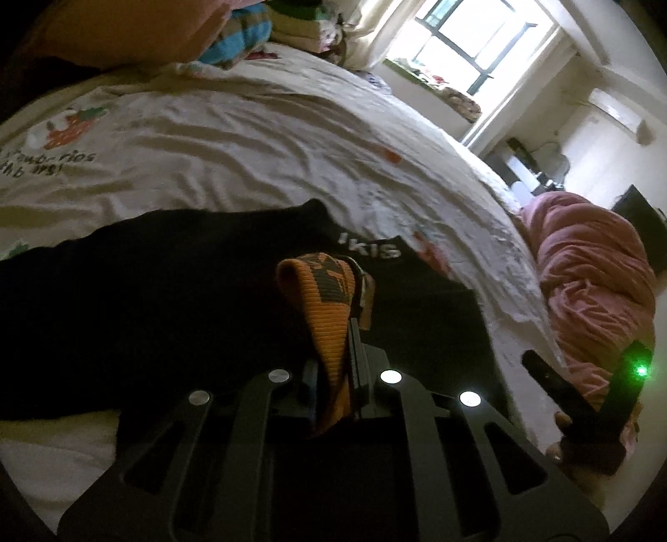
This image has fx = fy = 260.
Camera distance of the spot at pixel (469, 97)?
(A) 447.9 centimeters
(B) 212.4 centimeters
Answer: B
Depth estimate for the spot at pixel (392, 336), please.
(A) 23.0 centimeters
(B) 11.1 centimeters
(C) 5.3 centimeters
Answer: A
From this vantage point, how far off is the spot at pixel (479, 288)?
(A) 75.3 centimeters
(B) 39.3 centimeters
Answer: B
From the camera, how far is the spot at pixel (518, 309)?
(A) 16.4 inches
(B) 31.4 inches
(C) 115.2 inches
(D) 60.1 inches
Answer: A
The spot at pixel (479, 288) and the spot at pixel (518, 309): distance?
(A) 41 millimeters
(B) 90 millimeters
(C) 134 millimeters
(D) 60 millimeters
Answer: C
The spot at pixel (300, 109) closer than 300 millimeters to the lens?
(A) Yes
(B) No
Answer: B
